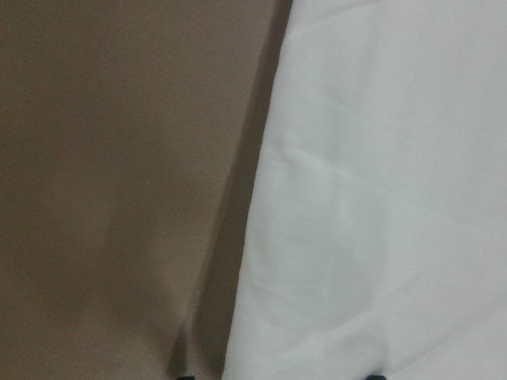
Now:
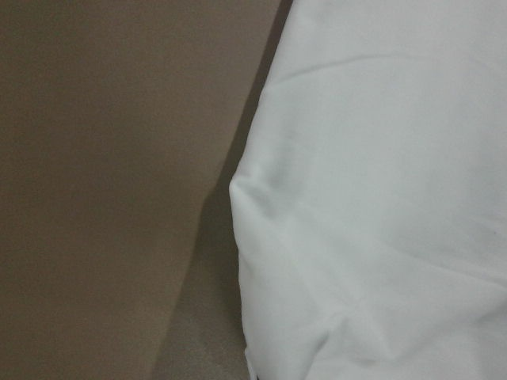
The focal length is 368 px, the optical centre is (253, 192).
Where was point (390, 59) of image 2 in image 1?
out of view
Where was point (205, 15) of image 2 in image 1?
out of view
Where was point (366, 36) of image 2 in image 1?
out of view
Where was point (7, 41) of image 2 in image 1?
out of view
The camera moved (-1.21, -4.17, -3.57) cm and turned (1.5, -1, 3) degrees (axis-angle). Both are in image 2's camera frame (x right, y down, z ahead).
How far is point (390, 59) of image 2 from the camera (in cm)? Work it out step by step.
In image 1: out of view, so can't triangulate
Depth ≈ 19.6 cm
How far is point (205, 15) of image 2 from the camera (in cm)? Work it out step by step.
In image 1: out of view, so can't triangulate
Depth ≈ 17.4 cm
